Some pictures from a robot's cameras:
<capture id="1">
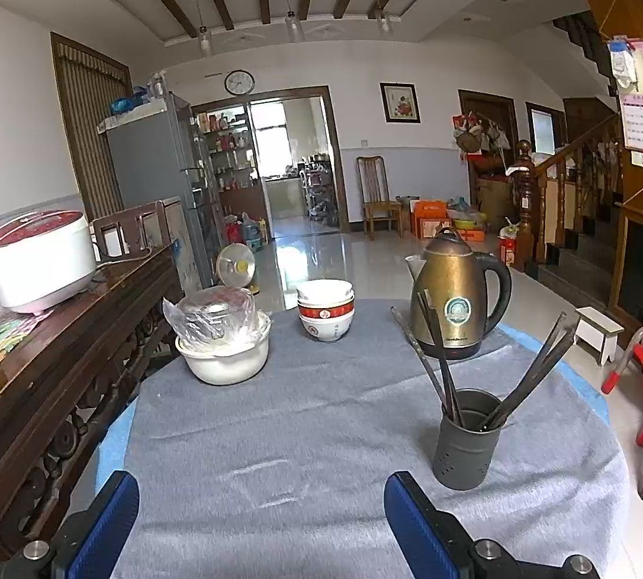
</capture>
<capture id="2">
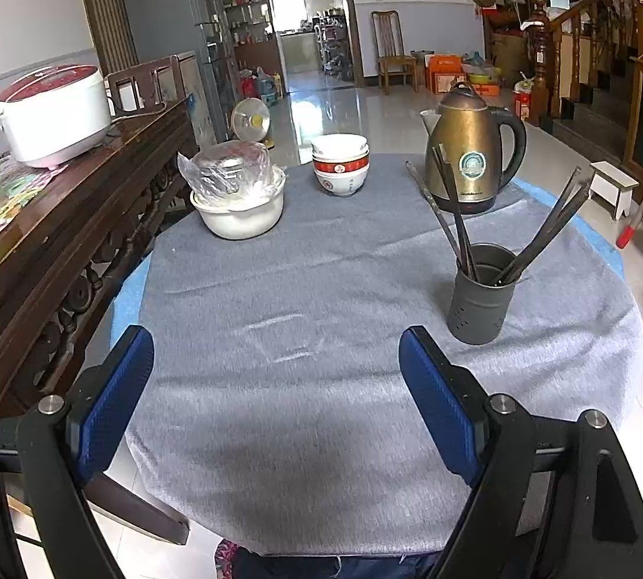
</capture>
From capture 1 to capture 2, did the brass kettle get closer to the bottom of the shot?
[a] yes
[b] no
[b]
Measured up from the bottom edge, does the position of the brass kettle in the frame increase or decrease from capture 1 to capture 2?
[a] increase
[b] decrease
[a]
